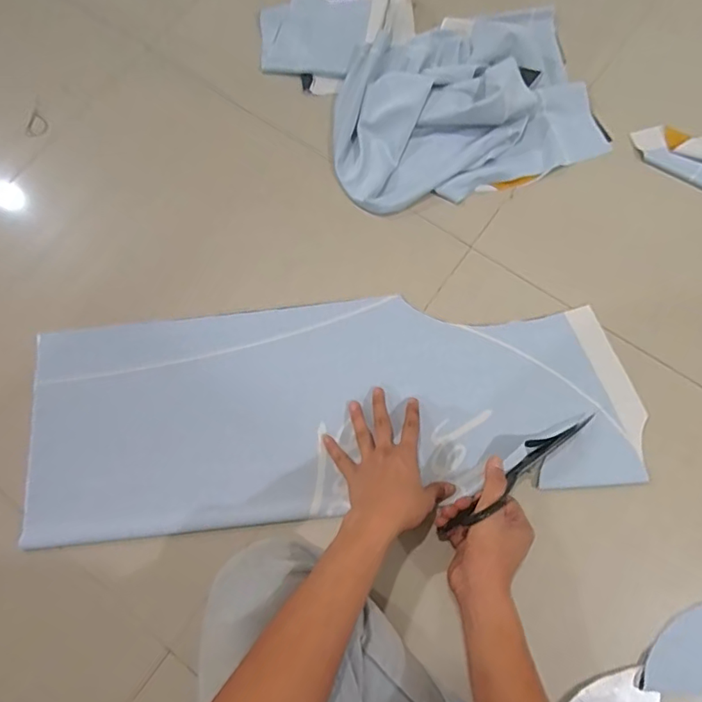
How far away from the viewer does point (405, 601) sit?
1.822ft

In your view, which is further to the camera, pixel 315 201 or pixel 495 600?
pixel 315 201

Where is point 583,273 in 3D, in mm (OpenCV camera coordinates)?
(302, -101, 655)

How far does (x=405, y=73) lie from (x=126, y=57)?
43.2 centimetres

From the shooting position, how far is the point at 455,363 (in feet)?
2.04

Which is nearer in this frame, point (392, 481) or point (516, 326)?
point (392, 481)

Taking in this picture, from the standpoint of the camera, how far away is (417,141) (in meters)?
0.72

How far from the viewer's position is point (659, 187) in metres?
0.69

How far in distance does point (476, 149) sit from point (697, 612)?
2.025 feet

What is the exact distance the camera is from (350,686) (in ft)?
1.43

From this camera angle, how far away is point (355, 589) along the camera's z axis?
0.43 meters

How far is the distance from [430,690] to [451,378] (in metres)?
0.32

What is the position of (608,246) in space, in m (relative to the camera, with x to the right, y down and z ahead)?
(0.339, -0.138, 0.666)

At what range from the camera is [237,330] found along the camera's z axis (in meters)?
0.65

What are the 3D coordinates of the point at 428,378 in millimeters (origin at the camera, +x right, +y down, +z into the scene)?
(95, 34, 618)

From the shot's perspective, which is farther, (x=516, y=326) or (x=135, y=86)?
(x=135, y=86)

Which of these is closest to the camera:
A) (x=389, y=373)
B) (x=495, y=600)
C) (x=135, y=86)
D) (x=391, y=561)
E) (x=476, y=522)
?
(x=495, y=600)

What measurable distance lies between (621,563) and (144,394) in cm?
58.9

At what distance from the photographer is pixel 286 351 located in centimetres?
64.0

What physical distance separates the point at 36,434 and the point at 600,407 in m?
0.69

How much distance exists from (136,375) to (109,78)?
48.2 centimetres

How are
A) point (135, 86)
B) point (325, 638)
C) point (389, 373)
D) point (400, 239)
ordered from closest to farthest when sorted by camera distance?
point (325, 638) < point (389, 373) < point (400, 239) < point (135, 86)

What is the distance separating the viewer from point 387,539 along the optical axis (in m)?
0.46
